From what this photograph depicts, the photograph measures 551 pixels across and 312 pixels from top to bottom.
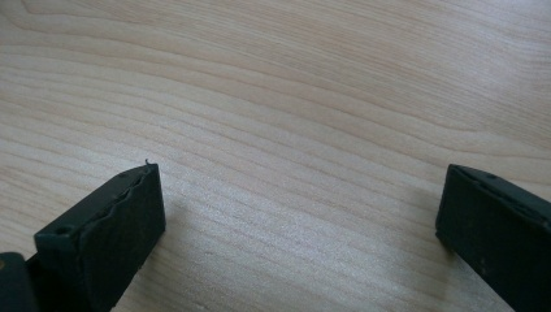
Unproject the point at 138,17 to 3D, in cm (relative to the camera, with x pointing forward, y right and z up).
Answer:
(14.4, -7.0, 7.1)

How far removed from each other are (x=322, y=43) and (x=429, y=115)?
2.28 inches

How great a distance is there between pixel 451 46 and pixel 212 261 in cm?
14.2

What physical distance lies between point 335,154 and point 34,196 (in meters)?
0.112

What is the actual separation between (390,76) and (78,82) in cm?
13.9

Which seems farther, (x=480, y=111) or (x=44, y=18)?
(x=44, y=18)

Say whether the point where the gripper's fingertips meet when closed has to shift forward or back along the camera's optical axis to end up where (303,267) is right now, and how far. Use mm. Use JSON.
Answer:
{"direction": "back", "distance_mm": 22}

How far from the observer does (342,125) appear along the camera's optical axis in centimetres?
11.4

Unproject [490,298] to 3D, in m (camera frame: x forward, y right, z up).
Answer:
(0.086, 0.066, -0.044)

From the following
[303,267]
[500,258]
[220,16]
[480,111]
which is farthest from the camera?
[220,16]

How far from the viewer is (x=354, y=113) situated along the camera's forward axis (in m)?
0.116

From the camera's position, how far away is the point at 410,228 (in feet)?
0.313

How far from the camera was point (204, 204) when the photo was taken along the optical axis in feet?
0.328

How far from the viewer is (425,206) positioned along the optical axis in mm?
99

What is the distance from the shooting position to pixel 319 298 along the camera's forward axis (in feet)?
0.284

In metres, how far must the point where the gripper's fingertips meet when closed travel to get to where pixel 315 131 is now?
0.017

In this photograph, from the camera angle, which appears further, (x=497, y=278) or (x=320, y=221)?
(x=320, y=221)

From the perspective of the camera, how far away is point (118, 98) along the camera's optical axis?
121 mm

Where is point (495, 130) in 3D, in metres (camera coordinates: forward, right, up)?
(0.112, 0.088, 0.010)

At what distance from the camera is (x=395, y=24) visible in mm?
140

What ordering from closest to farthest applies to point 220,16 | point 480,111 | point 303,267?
1. point 303,267
2. point 480,111
3. point 220,16

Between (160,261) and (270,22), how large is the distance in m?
0.118

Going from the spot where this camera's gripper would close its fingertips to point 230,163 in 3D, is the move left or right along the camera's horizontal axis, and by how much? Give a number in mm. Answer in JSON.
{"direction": "left", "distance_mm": 26}

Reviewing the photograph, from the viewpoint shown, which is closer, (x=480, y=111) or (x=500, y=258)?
(x=500, y=258)

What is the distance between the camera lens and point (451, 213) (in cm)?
7.9

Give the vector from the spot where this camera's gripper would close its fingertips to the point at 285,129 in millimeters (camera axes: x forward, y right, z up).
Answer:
(1, -5, 17)

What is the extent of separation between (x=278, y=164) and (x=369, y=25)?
89 mm
